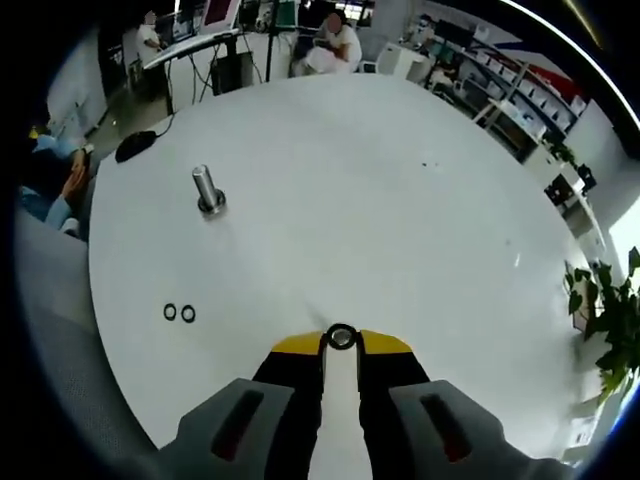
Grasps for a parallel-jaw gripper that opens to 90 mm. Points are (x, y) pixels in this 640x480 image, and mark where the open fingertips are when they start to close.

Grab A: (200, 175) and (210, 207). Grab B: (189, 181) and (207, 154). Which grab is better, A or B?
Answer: A

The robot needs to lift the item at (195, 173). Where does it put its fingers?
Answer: [[191, 197], [222, 182]]

